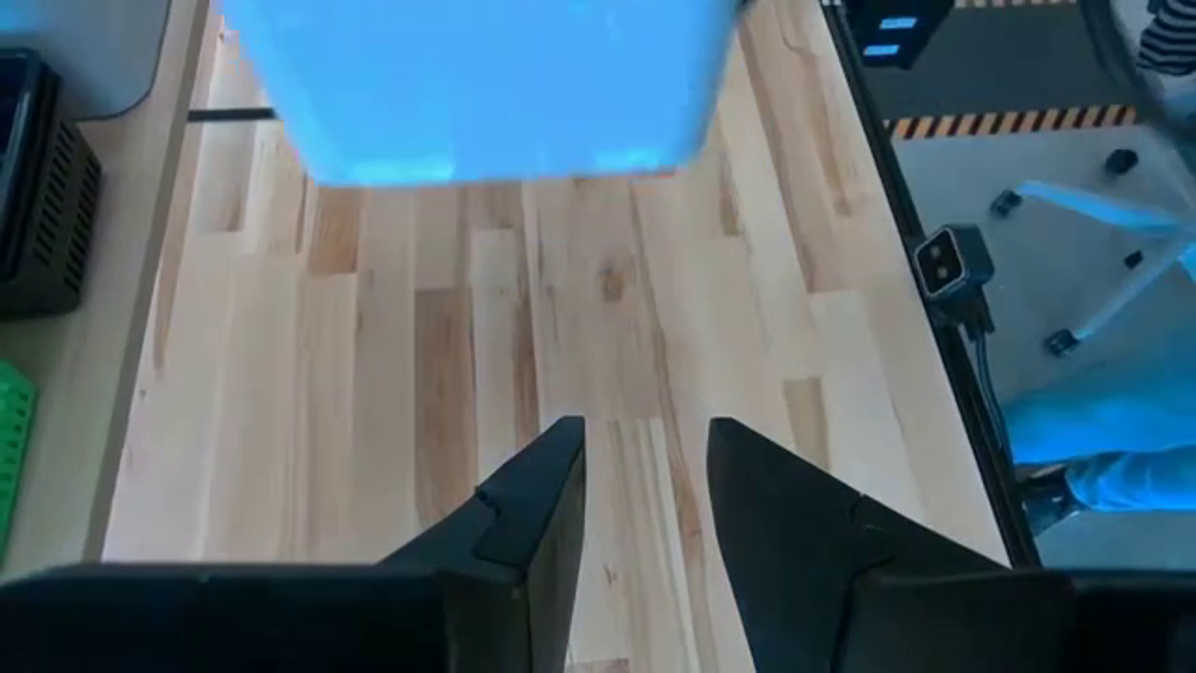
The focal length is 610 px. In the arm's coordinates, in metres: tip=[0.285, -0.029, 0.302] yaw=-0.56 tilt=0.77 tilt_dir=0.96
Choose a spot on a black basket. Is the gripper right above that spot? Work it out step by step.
Black basket: pixel (47, 157)
Spot straight below the gripper: (594, 566)
Error right in the picture ≈ -0.253 m
Error up in the picture ≈ 0.155 m
Picture right, in the arm's axes = (cos(yaw), sin(yaw)) = (cos(-0.56), sin(-0.56)) = (0.847, -0.531)
Picture up, in the arm's axes = (-sin(yaw), cos(yaw)) = (0.531, 0.847)
Move = error right · picture right + error up · picture up = -0.253 · (0.847, -0.531) + 0.155 · (0.531, 0.847) = (-0.132, 0.266) m
Goal = tip + move = (0.285, -0.029) + (-0.132, 0.266) = (0.153, 0.237) m
Distance to move = √((-0.132)² + 0.266²) = 0.297 m
Lined up (within 0.02 m)? 0.297 ≥ 0.02, so no
